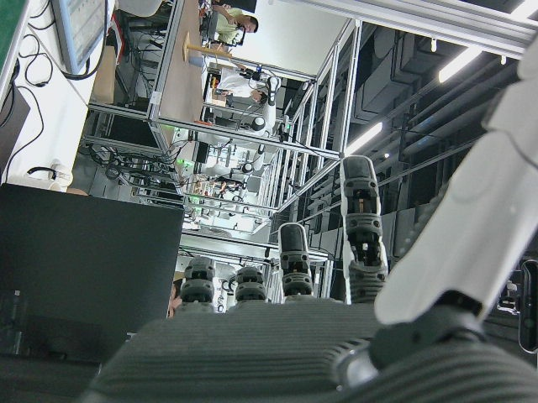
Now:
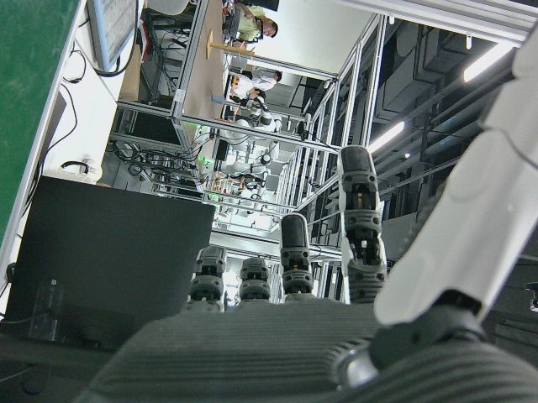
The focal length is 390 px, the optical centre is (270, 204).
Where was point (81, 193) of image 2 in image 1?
[48, 201]
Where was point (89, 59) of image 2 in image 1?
[56, 61]
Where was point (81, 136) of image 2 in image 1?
[49, 141]
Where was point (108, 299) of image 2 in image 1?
[74, 309]
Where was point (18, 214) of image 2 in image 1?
out of view
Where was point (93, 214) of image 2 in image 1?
[58, 222]
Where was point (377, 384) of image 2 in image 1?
on the gripper
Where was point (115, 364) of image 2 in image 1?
on the gripper
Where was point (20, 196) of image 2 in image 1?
out of view
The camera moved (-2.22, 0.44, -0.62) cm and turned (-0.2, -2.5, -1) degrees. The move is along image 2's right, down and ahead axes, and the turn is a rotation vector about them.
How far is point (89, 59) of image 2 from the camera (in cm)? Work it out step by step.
Match in image 1: (56, 61)
Lens distortion: small
Without the rotation = (56, 61) rotated by (0.2, 2.5, 1) degrees = (80, 59)
Disparity in x = 80 - 89 = -9 px, too small to triangulate
Depth: about 99.8 cm
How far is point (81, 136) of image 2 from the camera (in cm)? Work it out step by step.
Match in image 1: (49, 141)
Lens distortion: small
Without the rotation = (49, 141) rotated by (0.2, 2.5, 1) degrees = (72, 137)
Disparity in x = 72 - 81 = -9 px, too small to triangulate
Depth: about 103.5 cm
